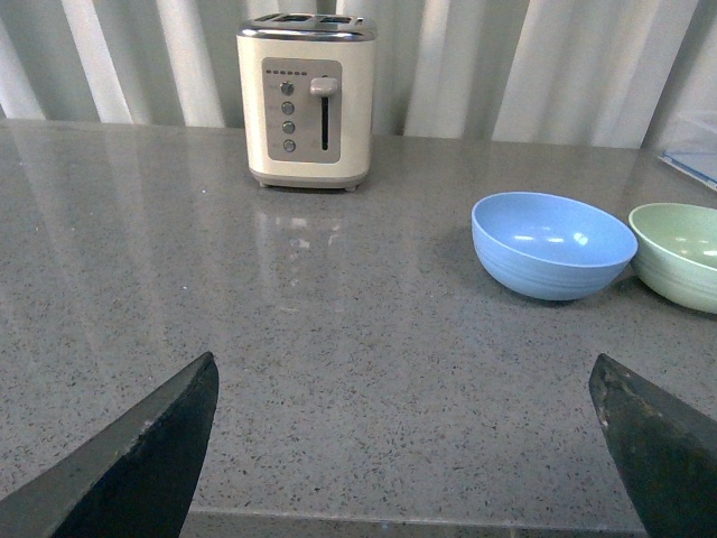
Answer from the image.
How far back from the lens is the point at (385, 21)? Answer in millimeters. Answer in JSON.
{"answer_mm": 707}
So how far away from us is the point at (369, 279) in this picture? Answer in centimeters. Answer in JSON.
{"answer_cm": 39.9}
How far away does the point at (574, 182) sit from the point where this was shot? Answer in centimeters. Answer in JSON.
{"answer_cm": 63.3}
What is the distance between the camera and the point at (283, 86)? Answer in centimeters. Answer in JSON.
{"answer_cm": 47.6}
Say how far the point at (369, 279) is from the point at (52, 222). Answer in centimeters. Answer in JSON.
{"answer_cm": 34.9}
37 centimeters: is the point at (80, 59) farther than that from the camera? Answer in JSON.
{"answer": true}
